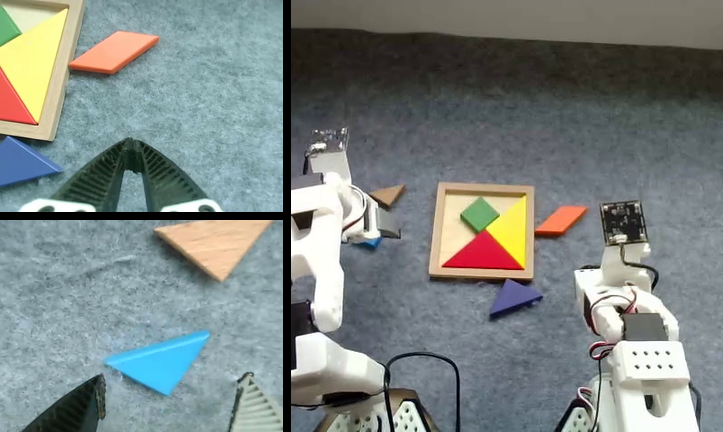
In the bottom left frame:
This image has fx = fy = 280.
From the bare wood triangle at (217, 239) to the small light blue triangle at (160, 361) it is 0.056 meters.
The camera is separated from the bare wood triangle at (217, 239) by 0.113 meters.
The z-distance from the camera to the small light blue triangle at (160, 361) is 0.129 meters.
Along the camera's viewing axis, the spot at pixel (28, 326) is 0.127 meters out.
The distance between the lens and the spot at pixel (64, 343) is 0.130 meters.
